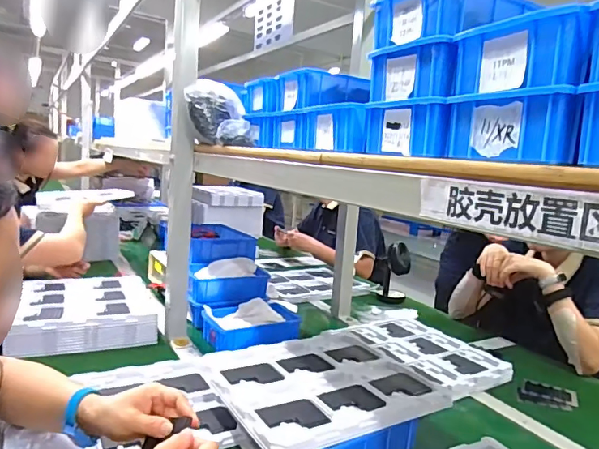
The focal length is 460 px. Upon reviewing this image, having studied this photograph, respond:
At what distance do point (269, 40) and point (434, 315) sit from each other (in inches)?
41.47

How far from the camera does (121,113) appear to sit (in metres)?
1.794

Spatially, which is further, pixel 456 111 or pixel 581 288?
pixel 581 288

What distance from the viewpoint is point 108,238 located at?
1.572 meters

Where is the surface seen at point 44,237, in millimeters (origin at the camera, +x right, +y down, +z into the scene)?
(-604, 32, 1126)

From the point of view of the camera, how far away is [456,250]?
181.5 cm

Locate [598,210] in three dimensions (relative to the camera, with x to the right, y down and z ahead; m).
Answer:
(0.186, -0.009, 0.283)

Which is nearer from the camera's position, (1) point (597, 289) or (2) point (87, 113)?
(1) point (597, 289)

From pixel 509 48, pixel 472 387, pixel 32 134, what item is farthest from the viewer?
pixel 32 134

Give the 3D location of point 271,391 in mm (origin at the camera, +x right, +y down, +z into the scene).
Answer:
(-41, 248, 695)

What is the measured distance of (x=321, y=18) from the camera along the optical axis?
1.484 m

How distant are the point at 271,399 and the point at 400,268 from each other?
2.504 ft

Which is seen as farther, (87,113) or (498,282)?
(87,113)

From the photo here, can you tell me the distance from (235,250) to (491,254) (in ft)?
2.168

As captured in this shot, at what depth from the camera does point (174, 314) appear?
998 mm

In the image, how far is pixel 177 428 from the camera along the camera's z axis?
535 millimetres

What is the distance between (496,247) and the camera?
1150 millimetres

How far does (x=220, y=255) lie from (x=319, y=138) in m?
0.676

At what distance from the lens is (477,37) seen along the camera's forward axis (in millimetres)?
429

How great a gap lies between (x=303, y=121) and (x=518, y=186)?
1.345 feet

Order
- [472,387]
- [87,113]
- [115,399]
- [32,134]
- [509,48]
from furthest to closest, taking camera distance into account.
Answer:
[87,113]
[32,134]
[472,387]
[115,399]
[509,48]

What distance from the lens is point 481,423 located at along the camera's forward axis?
44.42 inches

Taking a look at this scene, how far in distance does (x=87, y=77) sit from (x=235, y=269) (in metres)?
1.672
